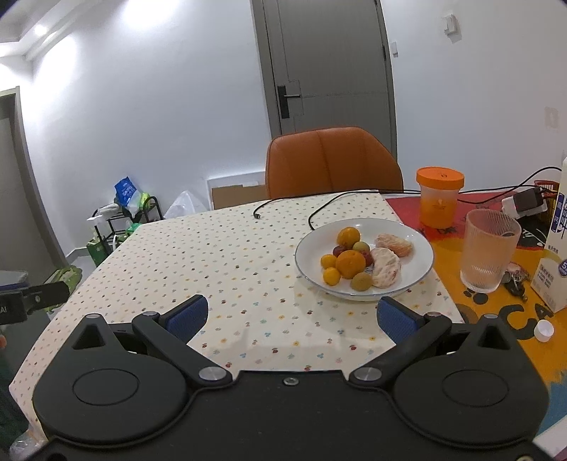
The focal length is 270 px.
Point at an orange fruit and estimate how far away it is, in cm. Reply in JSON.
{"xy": [351, 263], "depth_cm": 36.1}
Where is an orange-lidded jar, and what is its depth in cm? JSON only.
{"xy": [439, 183], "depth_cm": 42.8}
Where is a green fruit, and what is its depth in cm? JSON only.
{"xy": [361, 282], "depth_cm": 33.9}
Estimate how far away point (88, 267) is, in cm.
202.6
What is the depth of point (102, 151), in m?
1.743
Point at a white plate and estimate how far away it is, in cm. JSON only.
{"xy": [319, 242], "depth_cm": 44.0}
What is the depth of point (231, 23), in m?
1.358
